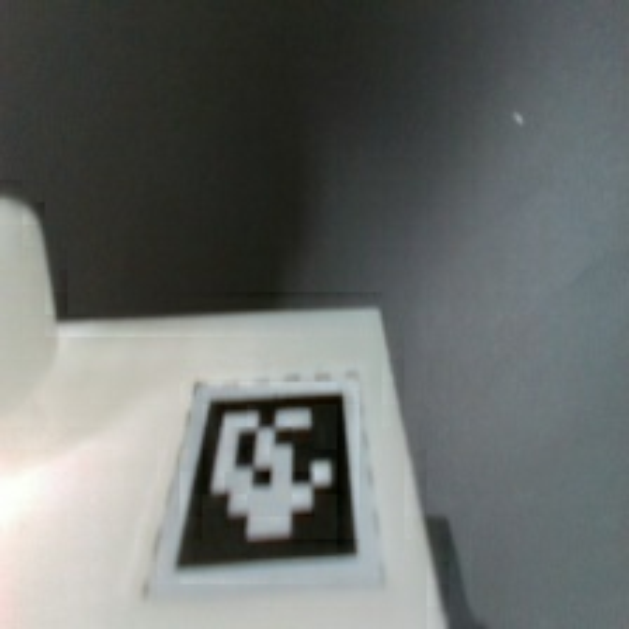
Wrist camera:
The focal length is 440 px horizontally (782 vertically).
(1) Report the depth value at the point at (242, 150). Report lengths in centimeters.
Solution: 11 cm
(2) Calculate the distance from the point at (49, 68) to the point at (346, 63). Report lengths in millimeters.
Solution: 71 mm
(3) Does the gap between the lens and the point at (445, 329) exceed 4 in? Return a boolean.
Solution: True
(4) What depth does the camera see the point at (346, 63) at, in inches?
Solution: 4 in
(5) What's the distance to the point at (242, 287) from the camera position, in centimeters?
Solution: 12 cm
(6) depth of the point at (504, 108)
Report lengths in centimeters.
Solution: 11 cm
